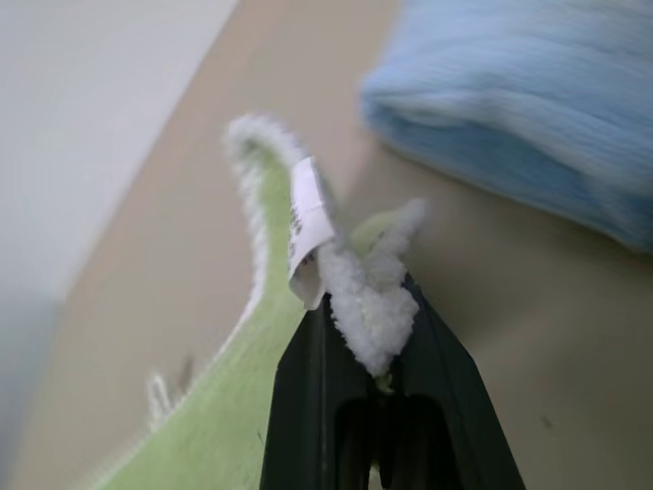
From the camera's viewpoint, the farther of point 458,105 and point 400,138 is point 400,138.
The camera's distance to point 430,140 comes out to 135 millimetres.
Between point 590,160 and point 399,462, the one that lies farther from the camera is point 590,160.
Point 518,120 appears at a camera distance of 92 millimetres.
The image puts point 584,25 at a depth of 86 millimetres.
